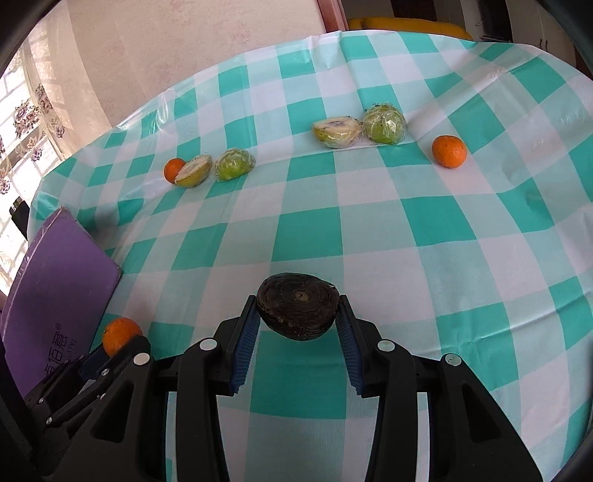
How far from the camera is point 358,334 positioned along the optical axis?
82 mm

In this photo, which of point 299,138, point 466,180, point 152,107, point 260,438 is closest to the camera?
point 260,438

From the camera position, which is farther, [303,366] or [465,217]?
[465,217]

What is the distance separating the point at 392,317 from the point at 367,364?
69mm

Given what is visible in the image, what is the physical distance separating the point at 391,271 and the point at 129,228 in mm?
386

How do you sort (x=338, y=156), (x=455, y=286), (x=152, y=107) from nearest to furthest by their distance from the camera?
(x=455, y=286), (x=338, y=156), (x=152, y=107)

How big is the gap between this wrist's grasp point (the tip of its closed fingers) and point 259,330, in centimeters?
3.7

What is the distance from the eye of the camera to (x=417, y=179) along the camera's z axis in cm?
20.4

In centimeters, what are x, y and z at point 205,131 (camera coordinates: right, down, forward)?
(-16.8, -20.8, 35.1)

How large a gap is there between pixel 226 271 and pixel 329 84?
315 millimetres

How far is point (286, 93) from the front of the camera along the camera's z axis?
30.8 cm

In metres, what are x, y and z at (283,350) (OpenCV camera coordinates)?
(-0.009, 0.065, 0.133)

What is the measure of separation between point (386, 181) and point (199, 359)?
0.717ft

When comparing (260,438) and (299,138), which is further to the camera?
(299,138)

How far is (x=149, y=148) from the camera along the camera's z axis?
37.3cm

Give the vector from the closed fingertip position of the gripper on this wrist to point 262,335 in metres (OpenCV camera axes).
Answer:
(-0.025, 0.022, 0.014)

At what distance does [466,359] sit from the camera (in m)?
0.095

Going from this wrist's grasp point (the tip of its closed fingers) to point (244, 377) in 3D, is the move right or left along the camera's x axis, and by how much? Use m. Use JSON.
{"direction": "left", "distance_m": 0.022}

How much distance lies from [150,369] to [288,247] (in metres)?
0.143

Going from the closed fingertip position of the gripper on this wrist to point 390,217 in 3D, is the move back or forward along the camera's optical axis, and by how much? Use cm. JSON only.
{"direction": "forward", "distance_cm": 5.2}

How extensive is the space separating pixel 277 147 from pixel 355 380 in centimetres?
31.8

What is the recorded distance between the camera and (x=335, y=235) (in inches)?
7.23

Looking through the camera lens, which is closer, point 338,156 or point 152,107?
point 338,156

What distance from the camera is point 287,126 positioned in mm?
316

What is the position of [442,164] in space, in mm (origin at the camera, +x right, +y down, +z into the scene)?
(158, -90, 202)

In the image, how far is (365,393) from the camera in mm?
62

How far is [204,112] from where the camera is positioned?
342mm
